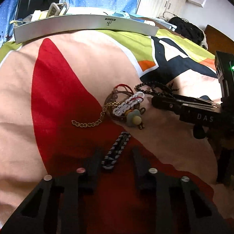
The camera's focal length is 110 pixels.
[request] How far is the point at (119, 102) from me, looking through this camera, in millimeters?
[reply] Around 162 millimeters
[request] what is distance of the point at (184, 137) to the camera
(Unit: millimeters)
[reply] Around 134 millimeters
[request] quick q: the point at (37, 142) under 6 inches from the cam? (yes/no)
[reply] Yes
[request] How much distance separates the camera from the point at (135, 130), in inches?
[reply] Around 5.7 inches
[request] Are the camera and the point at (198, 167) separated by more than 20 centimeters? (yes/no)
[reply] No
